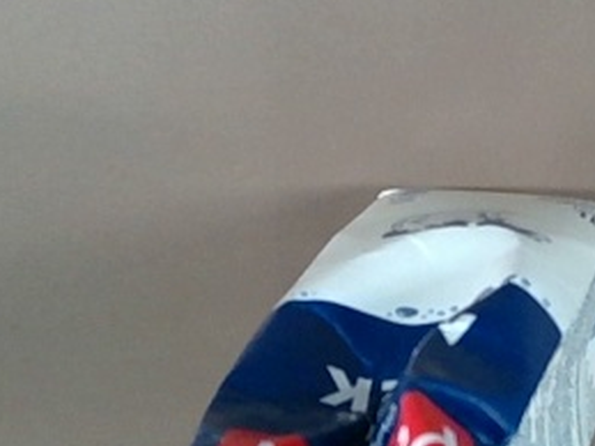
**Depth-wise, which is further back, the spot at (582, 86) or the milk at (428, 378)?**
spot at (582, 86)

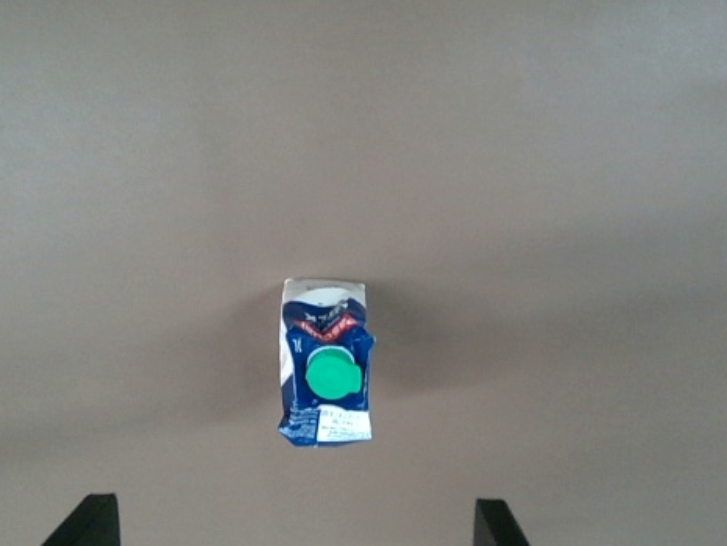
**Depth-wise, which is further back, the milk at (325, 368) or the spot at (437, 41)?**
spot at (437, 41)

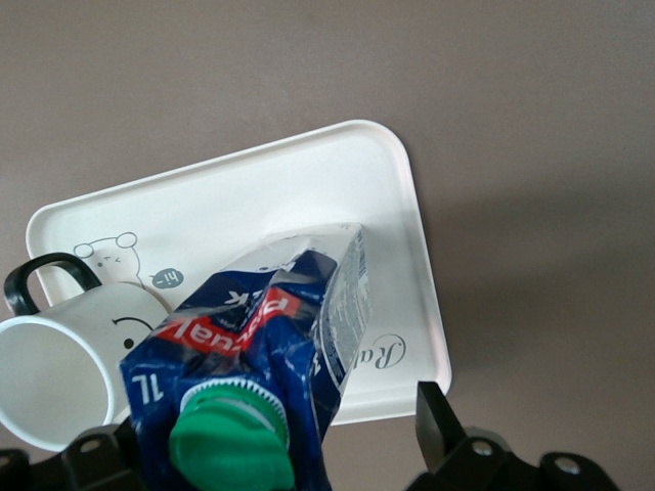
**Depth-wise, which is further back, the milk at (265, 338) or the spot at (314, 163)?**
spot at (314, 163)

